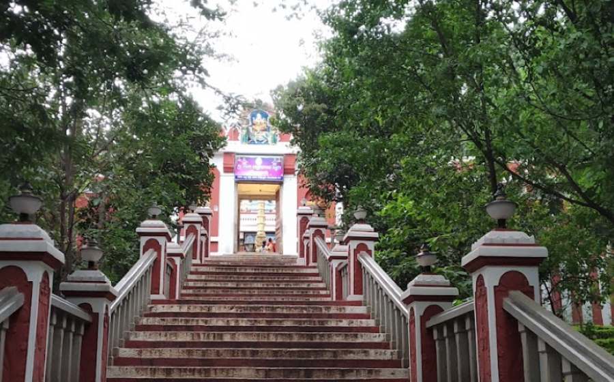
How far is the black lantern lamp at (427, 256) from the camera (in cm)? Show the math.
Opposite edges: (423, 243), (430, 273)
Actual size ~ 26.7 cm
Size in pixels = sqrt((430 - 423)**2 + (273 - 243)**2) = 31 px
Focal length ~ 720 px
Distance = focal length * actual size / size in pixels = 720 * 26.7 / 31 = 620.1 cm
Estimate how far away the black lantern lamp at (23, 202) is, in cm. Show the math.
Opposite edges: (10, 196), (31, 221)
Actual size ~ 21.0 cm
Size in pixels = sqrt((31 - 10)**2 + (221 - 196)**2) = 33 px
Distance = focal length * actual size / size in pixels = 720 * 21.0 / 33 = 458.2 cm
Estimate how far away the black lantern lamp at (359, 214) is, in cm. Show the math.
Opposite edges: (360, 206), (360, 223)
Actual size ~ 24.2 cm
Size in pixels = 223 - 206 = 17 px
Distance = focal length * actual size / size in pixels = 720 * 24.2 / 17 = 1024.9 cm
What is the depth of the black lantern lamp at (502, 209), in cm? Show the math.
Opposite edges: (499, 183), (502, 228)
Actual size ~ 29.6 cm
Size in pixels = sqrt((502 - 499)**2 + (228 - 183)**2) = 45 px
Distance = focal length * actual size / size in pixels = 720 * 29.6 / 45 = 473.6 cm
